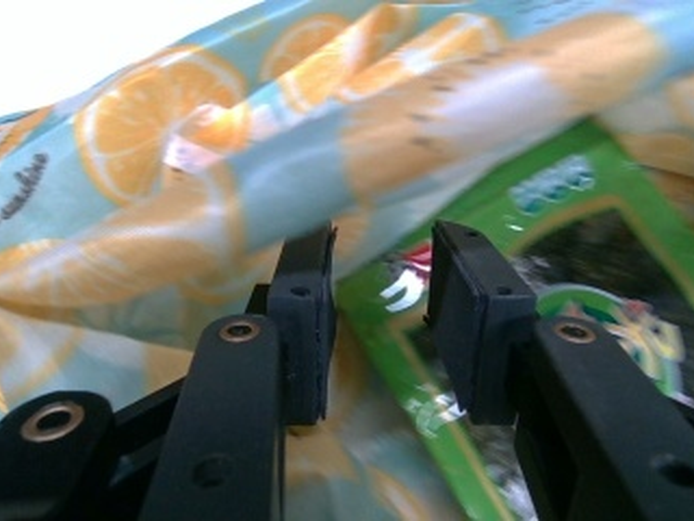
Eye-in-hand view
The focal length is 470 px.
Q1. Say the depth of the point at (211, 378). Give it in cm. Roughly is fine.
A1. roughly 6 centimetres

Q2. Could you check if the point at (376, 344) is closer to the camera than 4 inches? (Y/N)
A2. N

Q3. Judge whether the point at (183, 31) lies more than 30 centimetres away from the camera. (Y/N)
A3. N

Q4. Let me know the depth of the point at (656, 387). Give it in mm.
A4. roughly 61 millimetres

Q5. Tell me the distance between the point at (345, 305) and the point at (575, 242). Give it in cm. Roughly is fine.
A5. roughly 7 centimetres

